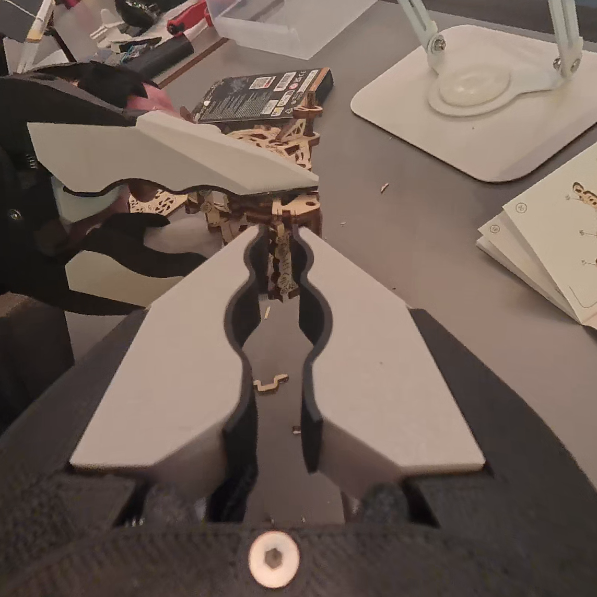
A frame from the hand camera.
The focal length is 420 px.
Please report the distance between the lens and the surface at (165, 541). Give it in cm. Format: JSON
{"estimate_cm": 5.2}
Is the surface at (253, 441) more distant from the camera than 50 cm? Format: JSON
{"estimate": false}
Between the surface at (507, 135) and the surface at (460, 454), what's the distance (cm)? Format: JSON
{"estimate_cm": 37.1}
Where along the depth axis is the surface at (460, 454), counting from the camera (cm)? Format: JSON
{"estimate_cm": 6.9}
